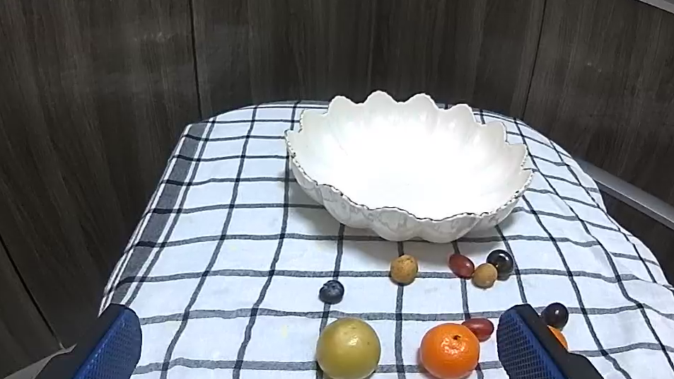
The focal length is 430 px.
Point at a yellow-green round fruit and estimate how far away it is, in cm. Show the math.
Location: (347, 349)
Opposite edges: (315, 351), (381, 351)
Size in pixels = 381 - 315 = 66 px
True size ≈ 4.7 cm
Depth = focal length · true size / size in pixels = 430 · 4.7 / 66 = 30.6 cm
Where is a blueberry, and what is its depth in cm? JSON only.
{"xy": [332, 290], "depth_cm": 36.9}
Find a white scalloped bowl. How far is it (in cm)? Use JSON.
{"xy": [406, 162], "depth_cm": 56.6}
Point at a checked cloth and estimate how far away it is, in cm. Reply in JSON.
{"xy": [254, 241], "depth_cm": 43.9}
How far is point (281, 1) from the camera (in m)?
0.741
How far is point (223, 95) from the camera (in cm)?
74.7
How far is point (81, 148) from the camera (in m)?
0.595
